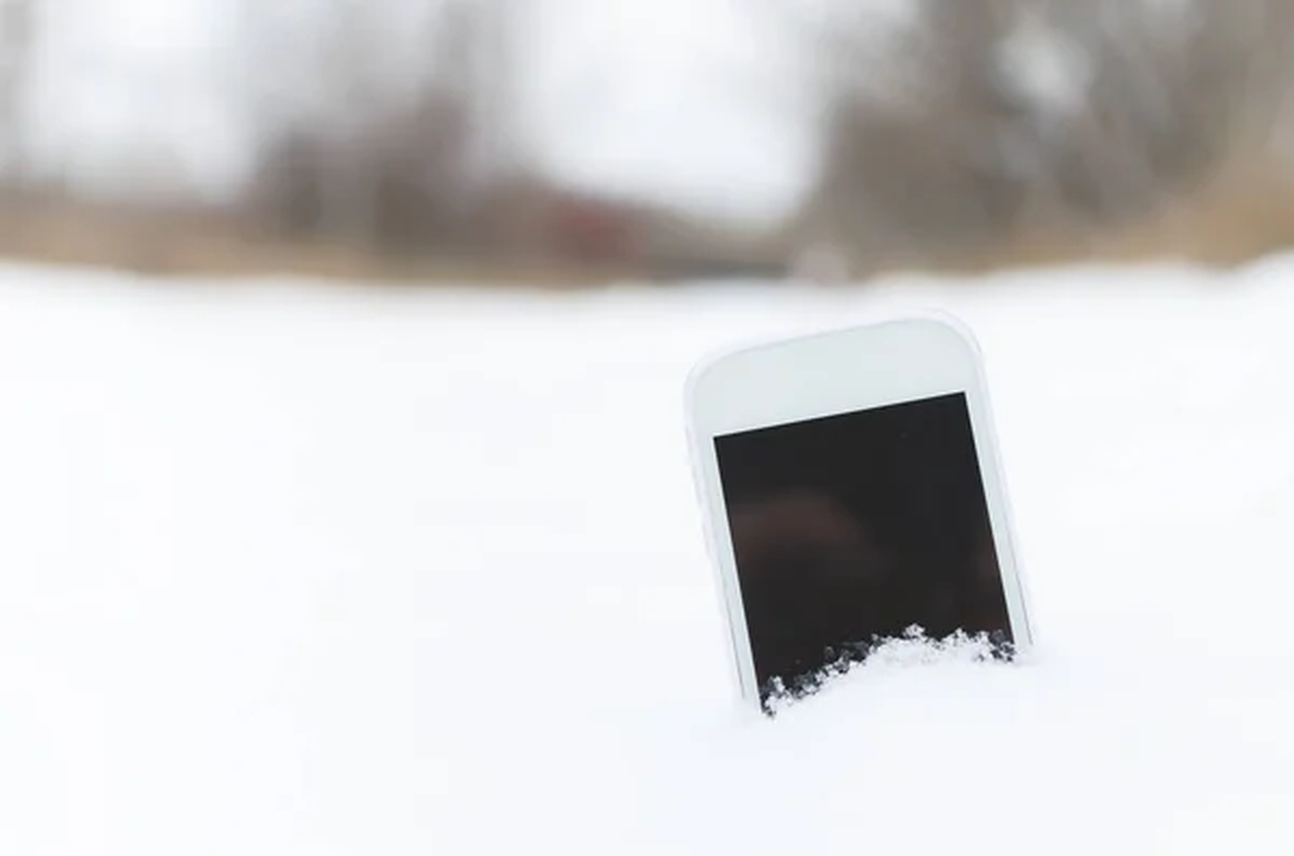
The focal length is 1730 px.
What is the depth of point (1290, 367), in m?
0.451
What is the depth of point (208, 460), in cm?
43.5
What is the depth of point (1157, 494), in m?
0.412
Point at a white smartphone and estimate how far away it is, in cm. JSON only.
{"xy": [852, 499], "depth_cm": 34.0}
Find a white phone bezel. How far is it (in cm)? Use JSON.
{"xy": [842, 391], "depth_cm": 34.4}
